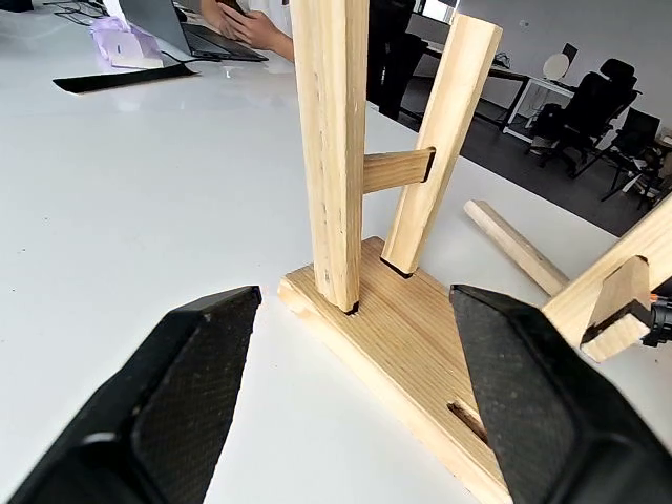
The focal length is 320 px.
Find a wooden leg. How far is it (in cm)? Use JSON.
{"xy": [473, 42], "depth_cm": 20.9}
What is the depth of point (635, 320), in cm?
15.1
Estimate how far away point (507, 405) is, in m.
0.07
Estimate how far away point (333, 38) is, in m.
0.14
